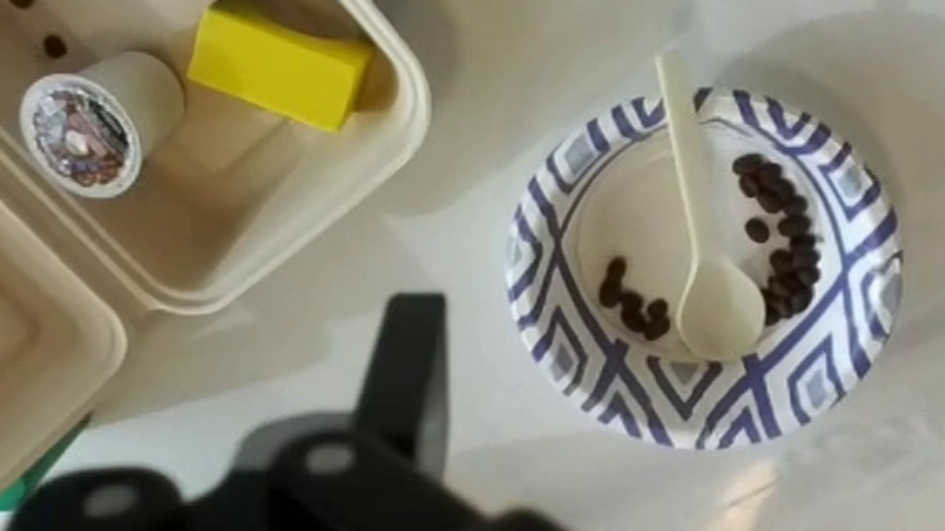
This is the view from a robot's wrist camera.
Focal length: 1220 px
real length of the yellow block at pixel x=291, y=72 (millimetres)? Answer in a sentence.
Answer:
The true length of the yellow block at pixel x=291, y=72, not its pixel size, is 63 mm.
The yellow block at pixel x=291, y=72 width (millimetres)? Answer in a sentence.
Answer:
The physical width of the yellow block at pixel x=291, y=72 comes out to 31 mm.
How far off is the yellow block at pixel x=291, y=72 from whoever took this picture (millimetres)? Answer in a sentence.
Answer:
The distance between the lens and the yellow block at pixel x=291, y=72 is 458 mm.
In the actual world, the white spoon at pixel x=719, y=321 is how far from the yellow block at pixel x=291, y=72 (millimetres)? Answer in a sentence.
Answer:
The 3D distance between the white spoon at pixel x=719, y=321 and the yellow block at pixel x=291, y=72 comes to 198 mm.
